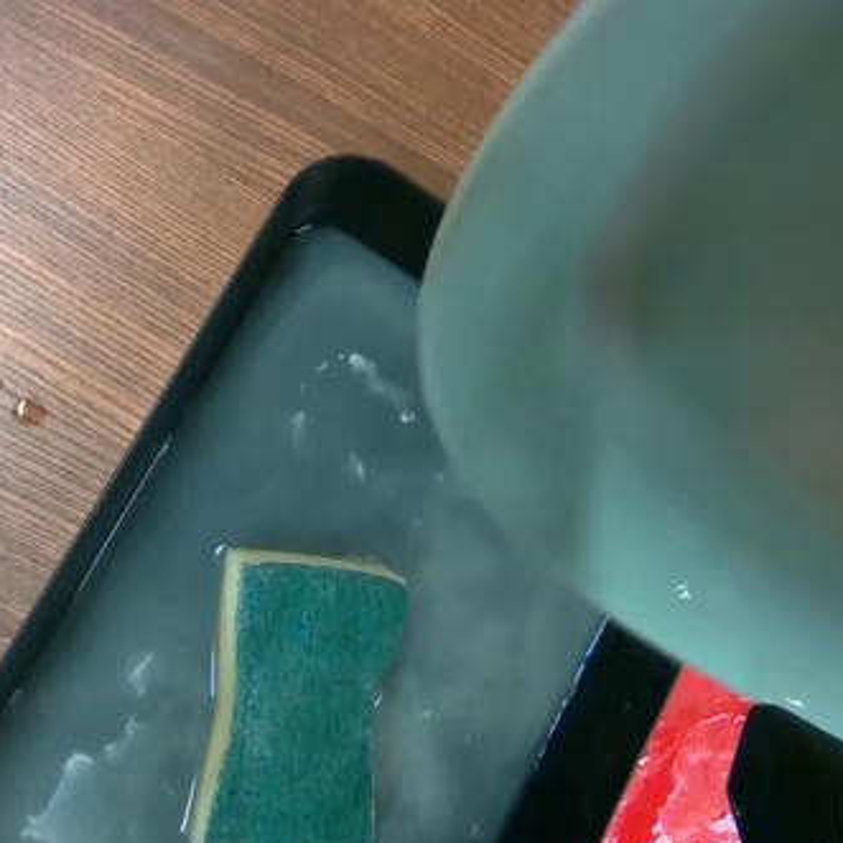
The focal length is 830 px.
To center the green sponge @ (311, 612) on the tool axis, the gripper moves 0.2 centimetres to the left and 7.9 centimetres down.
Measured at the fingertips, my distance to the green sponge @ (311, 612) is 15.5 centimetres.
